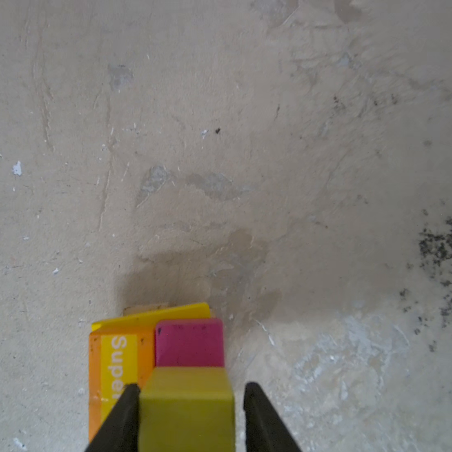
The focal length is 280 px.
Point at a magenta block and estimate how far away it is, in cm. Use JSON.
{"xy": [190, 341], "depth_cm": 11.5}
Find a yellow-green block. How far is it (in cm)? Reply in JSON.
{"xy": [187, 399], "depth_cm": 8.4}
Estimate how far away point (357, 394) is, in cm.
15.4
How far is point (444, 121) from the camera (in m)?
0.171
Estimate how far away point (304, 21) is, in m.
0.182
